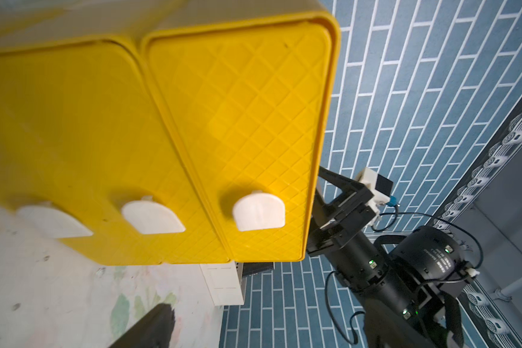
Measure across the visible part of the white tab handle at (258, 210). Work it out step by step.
Actual size ≈ 3.4 cm
Opposite edges: (231, 213), (285, 208)
Apparent size = √((285 − 231)² + (213 − 208)²) = 54 px
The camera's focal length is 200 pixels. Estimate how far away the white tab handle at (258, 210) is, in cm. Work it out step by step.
Distance from the camera = focal length × actual size / apparent size = 200 × 3.4 / 54 = 12.6 cm
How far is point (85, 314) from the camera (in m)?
0.204
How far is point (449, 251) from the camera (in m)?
0.213
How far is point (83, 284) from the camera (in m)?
0.204
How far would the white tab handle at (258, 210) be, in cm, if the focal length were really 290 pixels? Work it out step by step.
Distance from the camera = focal length × actual size / apparent size = 290 × 3.4 / 54 = 18.3 cm
